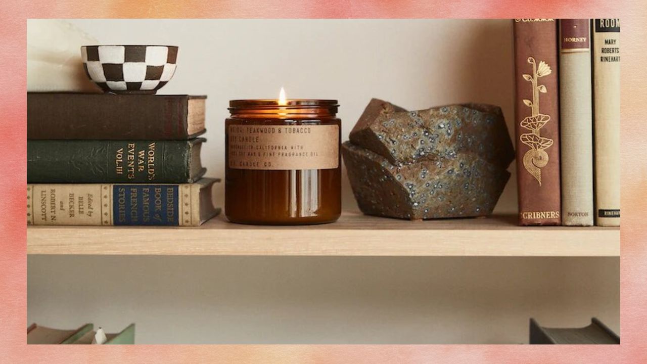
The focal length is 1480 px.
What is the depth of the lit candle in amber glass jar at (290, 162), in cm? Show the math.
Opposite edges: (289, 99), (288, 225)
Physical size ≈ 9.5 cm
Size in the image = √((289 − 288)² + (225 − 99)²) = 126 px
Distance = focal length × physical size / size in the image = 1480 × 9.5 / 126 = 111.6 cm
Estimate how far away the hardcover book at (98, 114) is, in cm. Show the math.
Opposite edges: (27, 116), (187, 117)
Physical size ≈ 12.1 cm
Size in the image = √((187 − 27)² + (117 − 116)²) = 160 px
Distance = focal length × physical size / size in the image = 1480 × 12.1 / 160 = 111.9 cm
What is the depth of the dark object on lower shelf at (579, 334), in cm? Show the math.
Opposite edges: (529, 336), (619, 336)
Physical size ≈ 7.5 cm
Size in the image = 619 − 529 = 90 px
Distance = focal length × physical size / size in the image = 1480 × 7.5 / 90 = 123.3 cm
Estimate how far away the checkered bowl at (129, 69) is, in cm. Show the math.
Opposite edges: (83, 65), (176, 65)
Physical size ≈ 7.2 cm
Size in the image = 176 − 83 = 93 px
Distance = focal length × physical size / size in the image = 1480 × 7.2 / 93 = 114.6 cm
